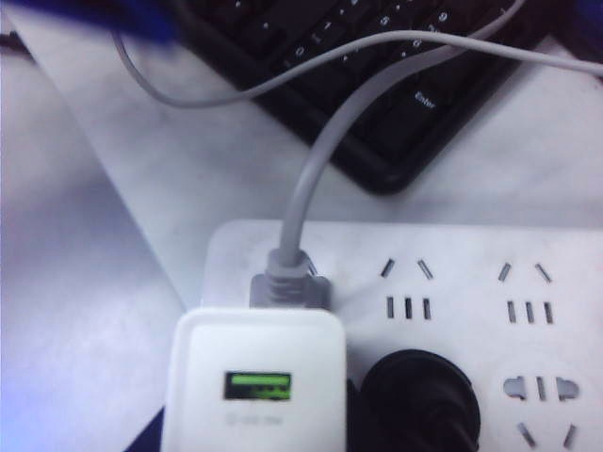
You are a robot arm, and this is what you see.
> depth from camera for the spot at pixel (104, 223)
It's 9.9 in away.
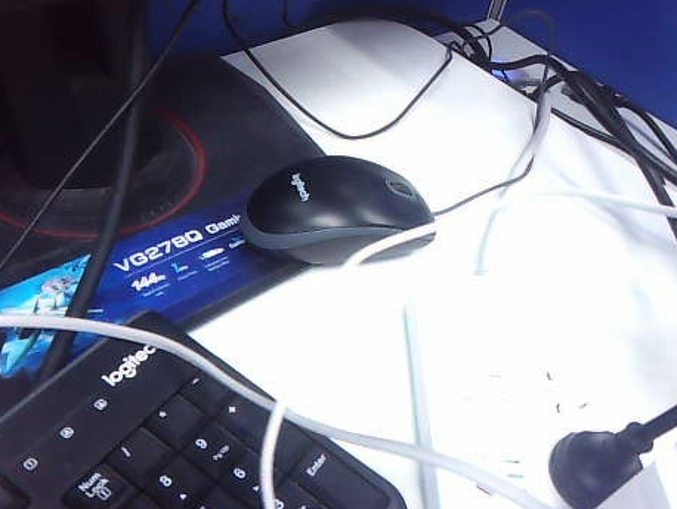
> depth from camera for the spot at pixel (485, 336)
It's 12.5 in away.
